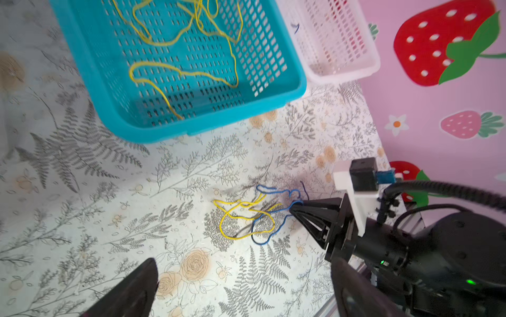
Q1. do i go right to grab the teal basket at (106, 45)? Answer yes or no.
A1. no

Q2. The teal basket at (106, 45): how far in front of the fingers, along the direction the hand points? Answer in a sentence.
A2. Along the tool axis, the teal basket at (106, 45) sits beyond the tool tip by 0.230 meters.

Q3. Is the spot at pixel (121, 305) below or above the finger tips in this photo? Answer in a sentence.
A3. The spot at pixel (121, 305) appears below the finger tips in the photo.

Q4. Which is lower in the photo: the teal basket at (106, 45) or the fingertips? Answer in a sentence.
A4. The fingertips are lower in the photo.

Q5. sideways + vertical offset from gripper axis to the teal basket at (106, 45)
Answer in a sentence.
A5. It's 0.189 meters to the left and 0.118 meters up in the gripper's frame.

